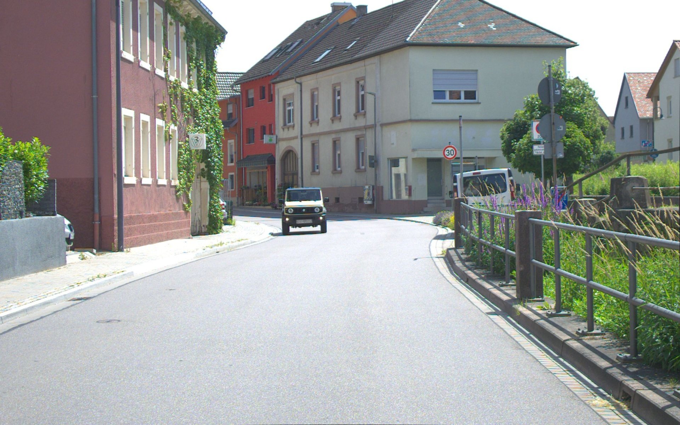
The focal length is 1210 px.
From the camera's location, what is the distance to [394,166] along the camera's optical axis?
6583 centimetres

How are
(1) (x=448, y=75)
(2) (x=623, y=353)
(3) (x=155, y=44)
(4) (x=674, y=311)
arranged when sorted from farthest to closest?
(1) (x=448, y=75)
(3) (x=155, y=44)
(2) (x=623, y=353)
(4) (x=674, y=311)

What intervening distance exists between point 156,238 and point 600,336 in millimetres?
22467

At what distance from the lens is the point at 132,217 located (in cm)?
2895

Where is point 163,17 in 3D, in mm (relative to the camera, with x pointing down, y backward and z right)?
(-5287, -33949, -4881)

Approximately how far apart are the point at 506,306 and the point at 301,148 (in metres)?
64.6

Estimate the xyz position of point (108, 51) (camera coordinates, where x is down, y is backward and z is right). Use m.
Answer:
(-3.73, -28.99, -5.47)

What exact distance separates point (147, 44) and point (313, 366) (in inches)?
883

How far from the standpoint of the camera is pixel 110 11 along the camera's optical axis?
29.0 metres

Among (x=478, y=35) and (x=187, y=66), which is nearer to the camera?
(x=187, y=66)

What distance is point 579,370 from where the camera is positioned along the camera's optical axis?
10.3 metres

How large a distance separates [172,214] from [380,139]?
33518mm

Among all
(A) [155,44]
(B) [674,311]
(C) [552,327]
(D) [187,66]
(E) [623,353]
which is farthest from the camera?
(D) [187,66]

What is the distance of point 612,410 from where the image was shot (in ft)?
28.1

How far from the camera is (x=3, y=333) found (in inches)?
501

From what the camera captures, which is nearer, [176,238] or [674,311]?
[674,311]

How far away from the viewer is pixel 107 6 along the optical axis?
2896cm

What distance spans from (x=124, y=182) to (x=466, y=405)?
21.6m

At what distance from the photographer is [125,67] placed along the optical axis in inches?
1155

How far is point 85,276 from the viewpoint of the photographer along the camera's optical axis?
20562 mm

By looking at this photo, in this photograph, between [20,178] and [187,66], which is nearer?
[20,178]

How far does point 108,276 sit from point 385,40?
48761mm

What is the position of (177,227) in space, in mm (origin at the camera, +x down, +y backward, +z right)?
(552, -35449, -4689)
